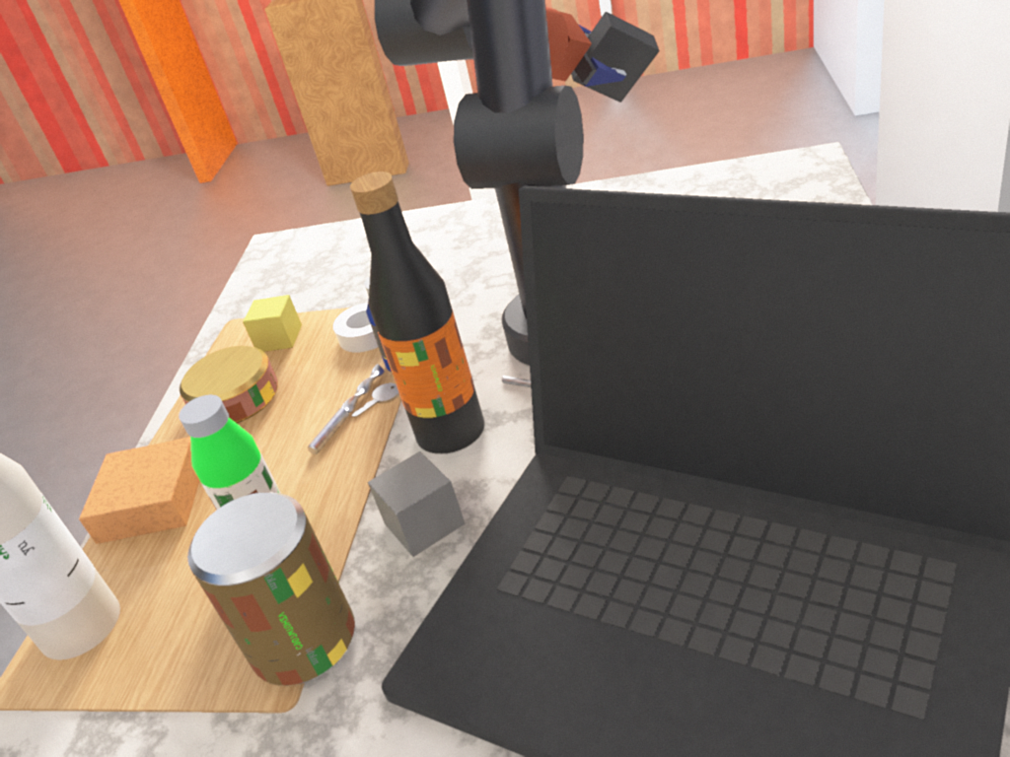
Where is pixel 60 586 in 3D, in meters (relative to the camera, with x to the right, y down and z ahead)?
(-0.303, 0.142, 0.627)

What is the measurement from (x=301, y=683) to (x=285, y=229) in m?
2.895

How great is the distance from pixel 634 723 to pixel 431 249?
63.5cm

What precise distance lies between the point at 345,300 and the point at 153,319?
222.0 cm

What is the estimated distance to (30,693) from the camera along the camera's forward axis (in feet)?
2.095

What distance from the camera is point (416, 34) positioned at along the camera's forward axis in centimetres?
80.1

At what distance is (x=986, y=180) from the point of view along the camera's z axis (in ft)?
5.519

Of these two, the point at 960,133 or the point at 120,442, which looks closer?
the point at 960,133

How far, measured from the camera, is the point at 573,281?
637 mm

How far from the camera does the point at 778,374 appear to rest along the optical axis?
586mm

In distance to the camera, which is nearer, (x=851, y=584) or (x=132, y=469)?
(x=851, y=584)

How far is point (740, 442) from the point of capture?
2.029ft

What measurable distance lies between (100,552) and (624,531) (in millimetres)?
423

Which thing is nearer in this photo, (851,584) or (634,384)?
(851,584)

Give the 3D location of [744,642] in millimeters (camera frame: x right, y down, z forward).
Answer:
(141, 156, 543)

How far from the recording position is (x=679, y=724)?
0.512m

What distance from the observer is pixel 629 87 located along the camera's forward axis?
98.9 centimetres

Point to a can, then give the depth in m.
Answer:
(273, 587), 0.542 m
